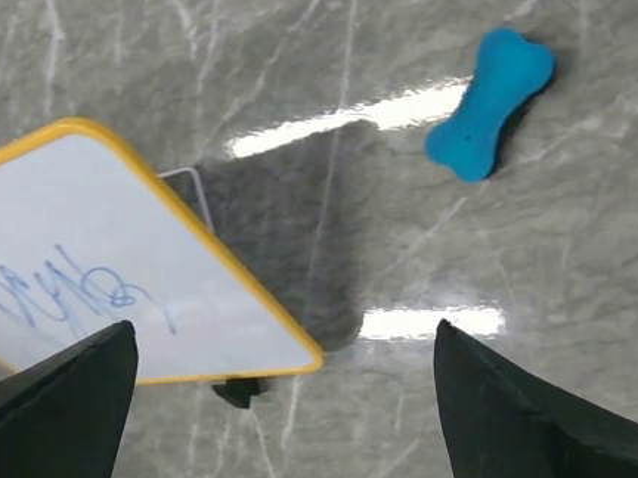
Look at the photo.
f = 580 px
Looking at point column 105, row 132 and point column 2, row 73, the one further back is point column 2, row 73.
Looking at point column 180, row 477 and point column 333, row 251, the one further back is point column 180, row 477.
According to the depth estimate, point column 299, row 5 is 351 mm from the camera.
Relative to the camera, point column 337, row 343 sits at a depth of 380 mm.
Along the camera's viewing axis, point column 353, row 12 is 336 mm out.
